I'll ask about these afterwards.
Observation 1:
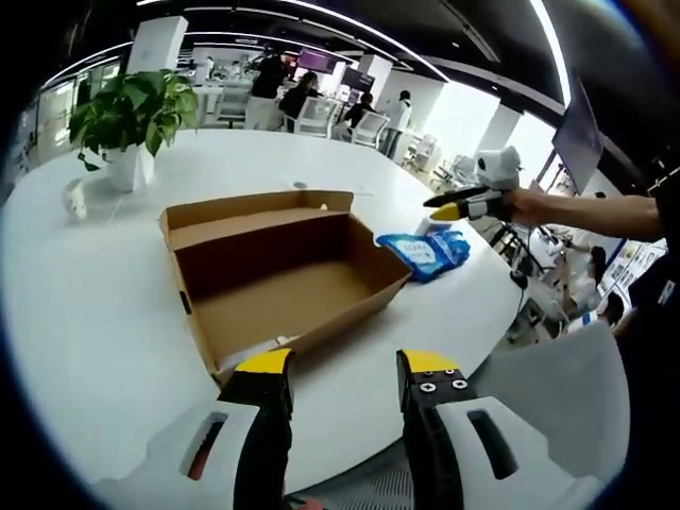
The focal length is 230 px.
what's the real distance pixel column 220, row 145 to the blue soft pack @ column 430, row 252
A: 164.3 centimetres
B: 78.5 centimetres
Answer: B: 78.5 centimetres
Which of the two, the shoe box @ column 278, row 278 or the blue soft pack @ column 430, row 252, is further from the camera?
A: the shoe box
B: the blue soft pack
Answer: B: the blue soft pack
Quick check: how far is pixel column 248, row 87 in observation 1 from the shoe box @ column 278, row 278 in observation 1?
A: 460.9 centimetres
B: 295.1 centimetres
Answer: B: 295.1 centimetres
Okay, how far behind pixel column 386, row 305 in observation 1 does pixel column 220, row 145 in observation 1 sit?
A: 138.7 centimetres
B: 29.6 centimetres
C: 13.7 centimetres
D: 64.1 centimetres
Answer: B: 29.6 centimetres
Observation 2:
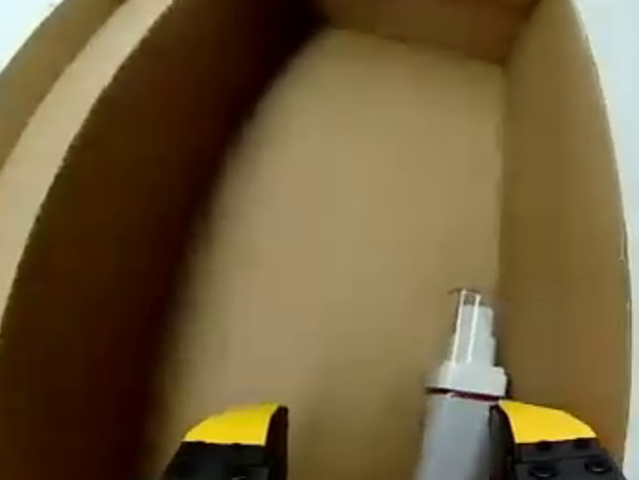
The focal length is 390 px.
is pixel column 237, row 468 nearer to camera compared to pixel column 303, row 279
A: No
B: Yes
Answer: B: Yes
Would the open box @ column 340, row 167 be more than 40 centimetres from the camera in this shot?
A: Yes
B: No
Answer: B: No
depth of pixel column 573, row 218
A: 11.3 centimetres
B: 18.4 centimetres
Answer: A: 11.3 centimetres
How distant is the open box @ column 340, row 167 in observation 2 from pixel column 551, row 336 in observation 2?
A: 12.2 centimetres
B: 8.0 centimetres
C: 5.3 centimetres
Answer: A: 12.2 centimetres
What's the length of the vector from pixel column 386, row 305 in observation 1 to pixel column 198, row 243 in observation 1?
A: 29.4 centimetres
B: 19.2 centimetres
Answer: A: 29.4 centimetres
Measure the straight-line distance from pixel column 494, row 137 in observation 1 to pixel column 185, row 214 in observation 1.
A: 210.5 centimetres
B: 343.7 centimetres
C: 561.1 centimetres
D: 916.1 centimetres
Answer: C: 561.1 centimetres
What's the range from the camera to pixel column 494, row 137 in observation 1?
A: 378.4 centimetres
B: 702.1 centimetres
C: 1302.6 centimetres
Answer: A: 378.4 centimetres
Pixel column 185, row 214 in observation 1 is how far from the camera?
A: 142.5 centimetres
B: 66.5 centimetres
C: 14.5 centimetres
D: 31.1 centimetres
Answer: D: 31.1 centimetres
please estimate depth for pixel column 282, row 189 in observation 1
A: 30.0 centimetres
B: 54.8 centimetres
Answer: B: 54.8 centimetres
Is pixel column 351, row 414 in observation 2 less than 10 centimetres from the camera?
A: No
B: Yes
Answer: A: No
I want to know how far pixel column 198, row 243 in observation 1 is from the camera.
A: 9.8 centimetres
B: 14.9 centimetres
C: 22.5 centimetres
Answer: C: 22.5 centimetres
